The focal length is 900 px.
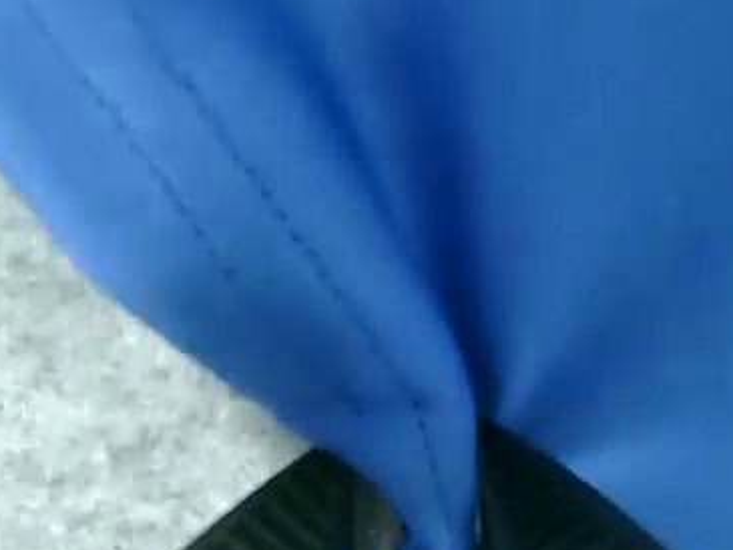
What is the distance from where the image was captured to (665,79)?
94mm

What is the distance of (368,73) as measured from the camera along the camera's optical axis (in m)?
0.095

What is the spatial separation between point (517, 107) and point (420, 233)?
0.059 ft

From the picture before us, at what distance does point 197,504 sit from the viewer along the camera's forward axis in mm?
121

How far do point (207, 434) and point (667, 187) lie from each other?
6.4 centimetres

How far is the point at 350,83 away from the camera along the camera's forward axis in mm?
96

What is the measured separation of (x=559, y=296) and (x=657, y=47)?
3.0cm

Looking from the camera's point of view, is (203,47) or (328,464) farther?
(328,464)

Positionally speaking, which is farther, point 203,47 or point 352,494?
point 352,494

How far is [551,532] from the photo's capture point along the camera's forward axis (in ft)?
0.331

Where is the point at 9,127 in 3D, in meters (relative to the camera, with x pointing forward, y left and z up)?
(0.096, 0.035, 0.015)

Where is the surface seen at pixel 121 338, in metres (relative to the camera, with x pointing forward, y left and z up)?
(0.113, 0.029, -0.008)

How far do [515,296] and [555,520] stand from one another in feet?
0.087

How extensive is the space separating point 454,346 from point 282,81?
0.036 metres

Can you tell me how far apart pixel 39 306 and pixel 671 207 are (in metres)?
0.075

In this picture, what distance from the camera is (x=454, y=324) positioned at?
0.108m

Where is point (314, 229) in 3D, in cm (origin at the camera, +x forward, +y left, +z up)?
(9.7, 0.5, 0.5)

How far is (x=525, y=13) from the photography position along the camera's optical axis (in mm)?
92

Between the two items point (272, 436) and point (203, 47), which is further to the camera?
point (272, 436)

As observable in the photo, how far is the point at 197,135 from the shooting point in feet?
0.305

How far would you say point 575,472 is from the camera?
115mm
